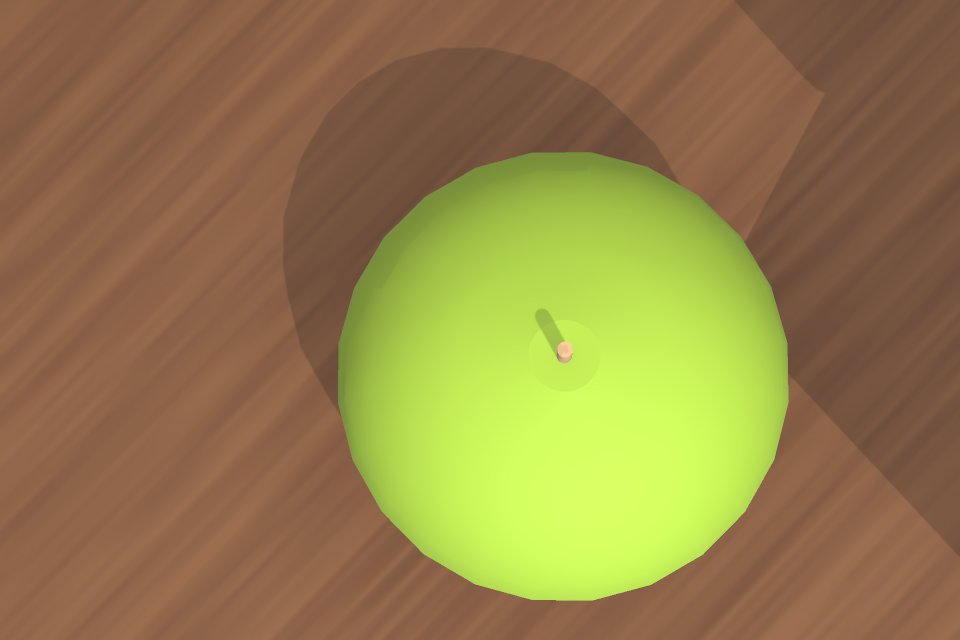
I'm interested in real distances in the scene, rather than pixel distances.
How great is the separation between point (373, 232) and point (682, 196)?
0.267ft

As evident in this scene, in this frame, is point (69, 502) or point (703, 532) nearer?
point (703, 532)

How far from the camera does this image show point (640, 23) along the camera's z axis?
385 mm

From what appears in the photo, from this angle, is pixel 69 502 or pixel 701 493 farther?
pixel 69 502

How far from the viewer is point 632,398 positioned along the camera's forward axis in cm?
30.2

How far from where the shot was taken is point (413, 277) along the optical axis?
0.31 metres

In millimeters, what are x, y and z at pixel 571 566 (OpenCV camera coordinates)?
(16, 42, 313)

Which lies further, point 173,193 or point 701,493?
point 173,193

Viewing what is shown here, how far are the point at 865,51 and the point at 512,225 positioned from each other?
4.37 inches

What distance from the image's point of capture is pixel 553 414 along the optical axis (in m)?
0.30

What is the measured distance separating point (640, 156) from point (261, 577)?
0.12 metres

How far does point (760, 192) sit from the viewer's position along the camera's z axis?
0.38m

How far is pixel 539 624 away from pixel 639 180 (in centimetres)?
10.0

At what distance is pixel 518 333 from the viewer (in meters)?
0.30

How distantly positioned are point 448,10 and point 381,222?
4.7cm

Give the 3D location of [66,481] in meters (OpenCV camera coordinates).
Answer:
(-0.085, 0.033, 0.378)

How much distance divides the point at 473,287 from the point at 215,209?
9.5 cm

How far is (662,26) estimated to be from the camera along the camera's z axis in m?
0.38

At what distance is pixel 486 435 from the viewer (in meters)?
0.30

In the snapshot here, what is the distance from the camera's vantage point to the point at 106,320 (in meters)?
0.38

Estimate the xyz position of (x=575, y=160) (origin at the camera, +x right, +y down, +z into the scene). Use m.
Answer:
(0.017, -0.028, 0.325)
